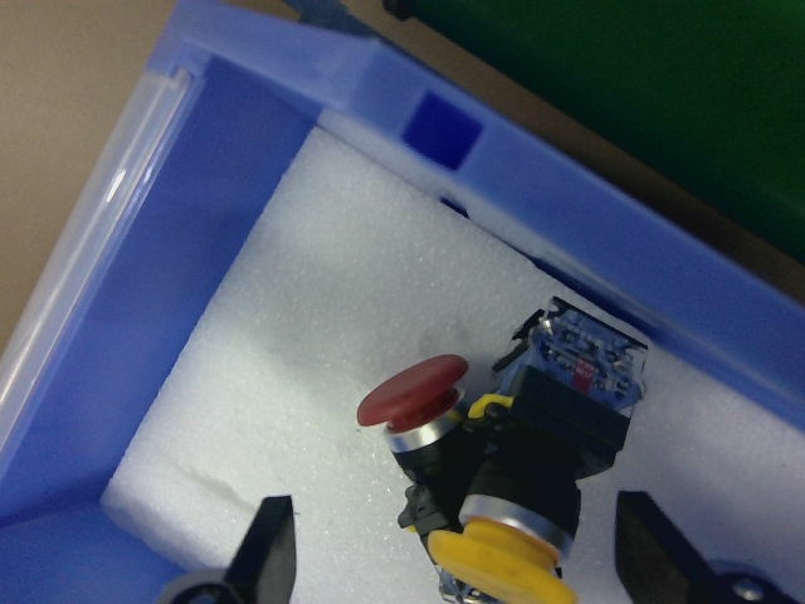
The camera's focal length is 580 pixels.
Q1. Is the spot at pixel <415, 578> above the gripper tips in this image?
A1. No

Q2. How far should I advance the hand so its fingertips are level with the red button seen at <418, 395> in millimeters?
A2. 15 mm

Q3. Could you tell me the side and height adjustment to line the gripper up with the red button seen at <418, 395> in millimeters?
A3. Left 9 mm, up 29 mm

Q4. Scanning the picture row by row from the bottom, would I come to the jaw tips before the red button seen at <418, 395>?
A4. Yes

